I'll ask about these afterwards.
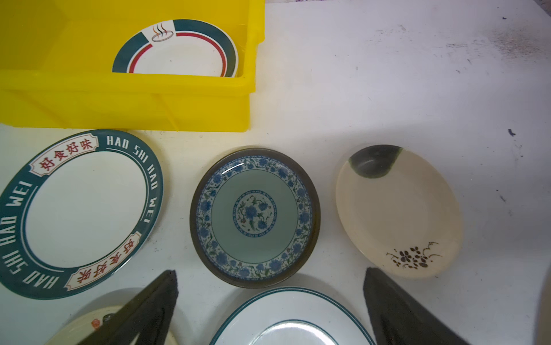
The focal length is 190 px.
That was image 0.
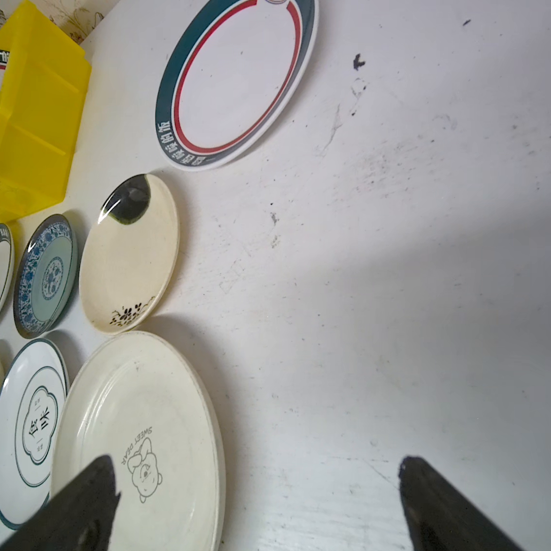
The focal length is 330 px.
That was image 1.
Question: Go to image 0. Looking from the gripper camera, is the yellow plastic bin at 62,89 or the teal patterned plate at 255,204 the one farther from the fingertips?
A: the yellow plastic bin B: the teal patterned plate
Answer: A

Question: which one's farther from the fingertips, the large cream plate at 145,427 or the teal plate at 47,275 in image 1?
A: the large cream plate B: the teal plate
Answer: B

